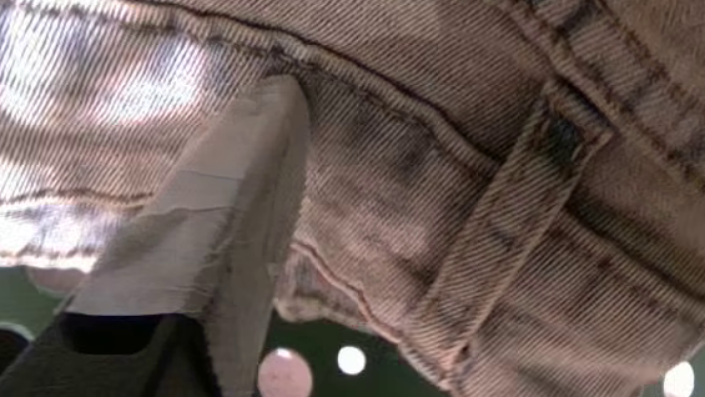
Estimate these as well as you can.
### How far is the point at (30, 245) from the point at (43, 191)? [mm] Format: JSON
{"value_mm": 15}

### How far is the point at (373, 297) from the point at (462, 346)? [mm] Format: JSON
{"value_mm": 20}

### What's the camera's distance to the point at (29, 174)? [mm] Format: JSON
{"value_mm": 143}

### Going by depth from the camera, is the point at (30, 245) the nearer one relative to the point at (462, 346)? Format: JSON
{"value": false}

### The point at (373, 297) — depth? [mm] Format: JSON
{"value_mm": 142}

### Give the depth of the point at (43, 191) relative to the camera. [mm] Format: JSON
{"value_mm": 146}

